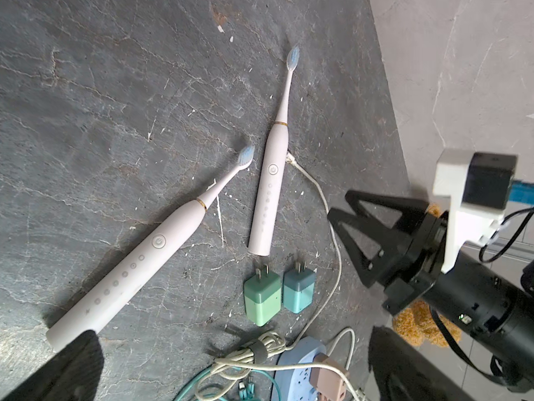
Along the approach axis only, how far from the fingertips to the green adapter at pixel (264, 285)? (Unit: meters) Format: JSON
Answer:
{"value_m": 0.17}
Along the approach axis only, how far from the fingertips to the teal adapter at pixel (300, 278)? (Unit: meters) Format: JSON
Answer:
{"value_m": 0.21}
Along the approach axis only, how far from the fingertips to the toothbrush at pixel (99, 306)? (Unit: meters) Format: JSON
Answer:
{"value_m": 0.07}
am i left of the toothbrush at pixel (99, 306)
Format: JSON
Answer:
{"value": false}
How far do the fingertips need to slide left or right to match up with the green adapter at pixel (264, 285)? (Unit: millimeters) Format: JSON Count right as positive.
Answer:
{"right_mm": 31}
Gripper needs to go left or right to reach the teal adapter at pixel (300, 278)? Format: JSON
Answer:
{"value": "right"}
